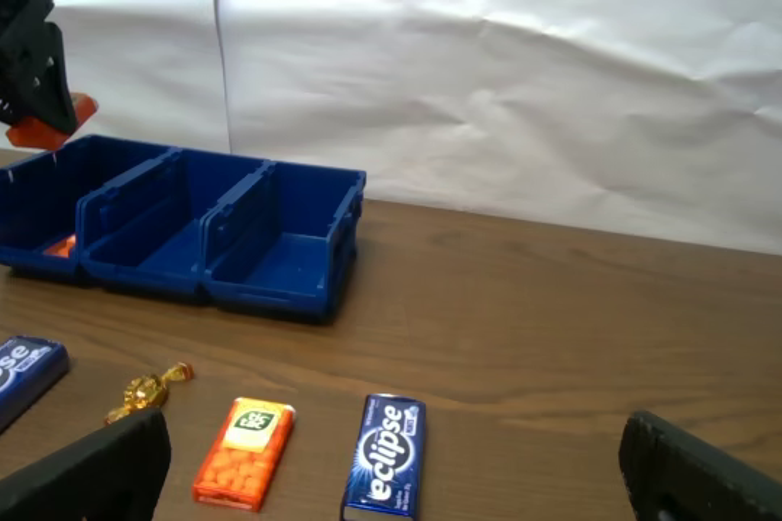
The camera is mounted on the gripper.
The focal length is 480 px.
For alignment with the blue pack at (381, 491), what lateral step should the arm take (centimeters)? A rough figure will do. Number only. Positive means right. -1
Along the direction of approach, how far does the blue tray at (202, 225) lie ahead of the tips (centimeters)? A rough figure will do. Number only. 26
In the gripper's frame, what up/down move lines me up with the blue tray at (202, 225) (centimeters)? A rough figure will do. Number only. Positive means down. 7
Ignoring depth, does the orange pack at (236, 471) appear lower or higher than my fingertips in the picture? lower
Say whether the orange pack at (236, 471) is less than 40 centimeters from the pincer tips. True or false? true
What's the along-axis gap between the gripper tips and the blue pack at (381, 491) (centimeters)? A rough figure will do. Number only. 8
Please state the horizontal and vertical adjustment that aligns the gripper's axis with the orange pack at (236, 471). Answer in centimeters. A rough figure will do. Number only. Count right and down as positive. (-9, 15)
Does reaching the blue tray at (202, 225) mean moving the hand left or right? left
